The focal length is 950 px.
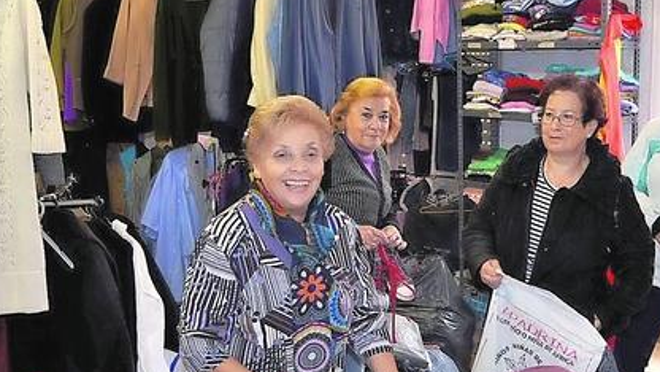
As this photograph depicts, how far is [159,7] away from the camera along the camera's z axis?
4.75 m

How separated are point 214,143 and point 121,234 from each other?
1.50m

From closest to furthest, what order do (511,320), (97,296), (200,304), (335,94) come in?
(200,304) < (511,320) < (97,296) < (335,94)

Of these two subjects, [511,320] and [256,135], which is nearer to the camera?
[256,135]

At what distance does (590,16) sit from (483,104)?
70 centimetres

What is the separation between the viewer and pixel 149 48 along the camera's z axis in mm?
5002

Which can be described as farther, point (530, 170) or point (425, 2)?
point (425, 2)

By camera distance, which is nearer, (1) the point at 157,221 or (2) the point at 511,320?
(2) the point at 511,320

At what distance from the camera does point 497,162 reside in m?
4.89

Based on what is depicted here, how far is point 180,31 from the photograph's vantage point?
15.4 ft

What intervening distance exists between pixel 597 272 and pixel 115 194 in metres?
3.65

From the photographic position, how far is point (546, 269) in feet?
9.27

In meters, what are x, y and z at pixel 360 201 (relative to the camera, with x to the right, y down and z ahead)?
(0.11, 0.05, 3.27)

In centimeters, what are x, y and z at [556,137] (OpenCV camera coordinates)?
(66, -14, 281)

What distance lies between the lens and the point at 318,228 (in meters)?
2.06

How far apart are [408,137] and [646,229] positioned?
96.8 inches

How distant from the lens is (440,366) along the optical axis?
3.00m

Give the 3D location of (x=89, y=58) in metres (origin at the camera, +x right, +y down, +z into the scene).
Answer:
(-1.35, -0.72, 5.35)

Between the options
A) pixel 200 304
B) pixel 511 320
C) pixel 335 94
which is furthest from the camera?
pixel 335 94

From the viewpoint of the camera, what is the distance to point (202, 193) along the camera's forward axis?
463 cm

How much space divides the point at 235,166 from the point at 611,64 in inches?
67.9

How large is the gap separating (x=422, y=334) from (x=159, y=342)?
0.90 metres

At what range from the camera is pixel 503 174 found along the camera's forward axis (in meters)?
2.95
